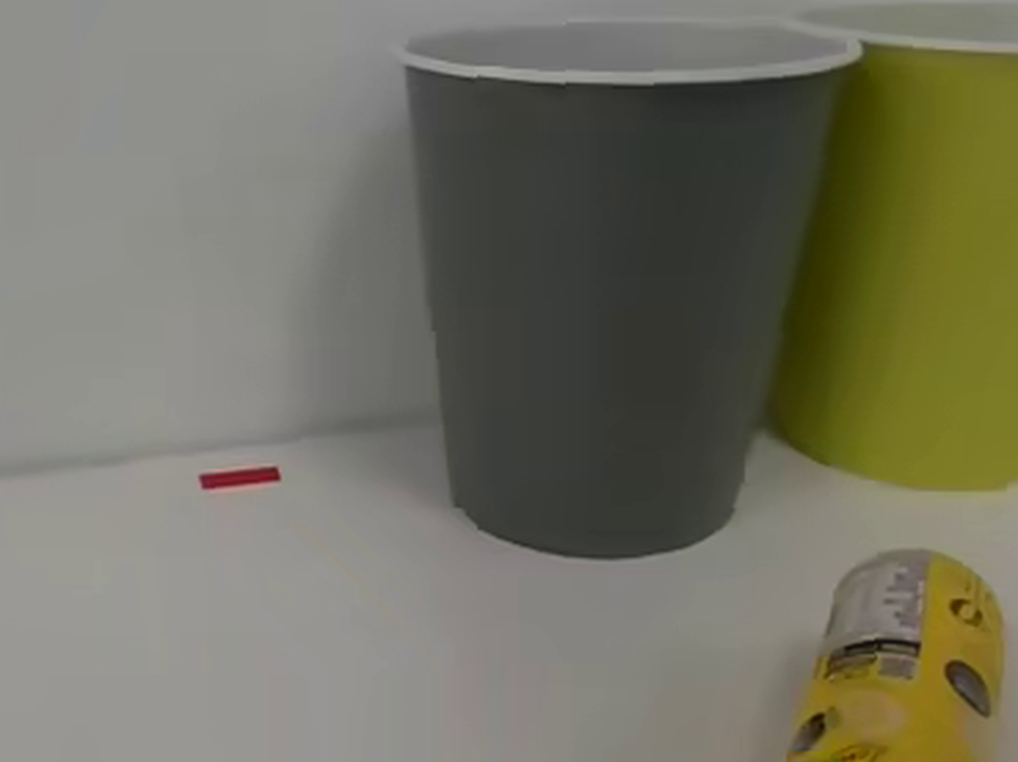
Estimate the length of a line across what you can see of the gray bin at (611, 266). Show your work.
Physical size ≈ 28.1 cm
Opposite edges: (629, 23), (629, 556)
Apparent size = 556 - 23 = 533 px
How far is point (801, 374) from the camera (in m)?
0.618
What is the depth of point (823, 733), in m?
0.345
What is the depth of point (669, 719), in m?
0.423
